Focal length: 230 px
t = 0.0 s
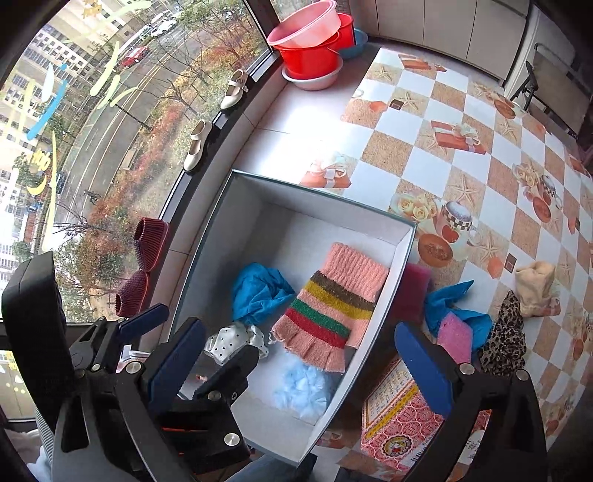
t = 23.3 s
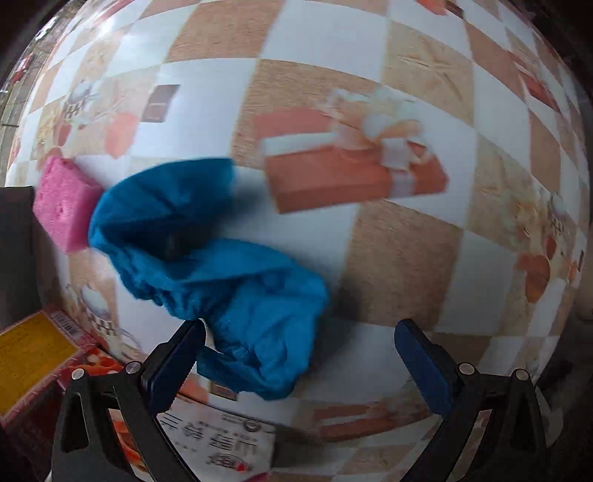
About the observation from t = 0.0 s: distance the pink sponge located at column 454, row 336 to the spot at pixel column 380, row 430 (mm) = 128
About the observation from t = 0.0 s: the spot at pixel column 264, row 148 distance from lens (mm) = 1006
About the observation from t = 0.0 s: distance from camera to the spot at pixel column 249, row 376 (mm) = 290
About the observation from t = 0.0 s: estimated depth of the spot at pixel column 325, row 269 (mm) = 263
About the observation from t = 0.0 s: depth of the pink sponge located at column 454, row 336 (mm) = 184
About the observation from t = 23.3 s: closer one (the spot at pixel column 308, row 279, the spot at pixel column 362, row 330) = spot at pixel column 308, row 279
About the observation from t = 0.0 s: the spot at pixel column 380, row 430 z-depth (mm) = 119
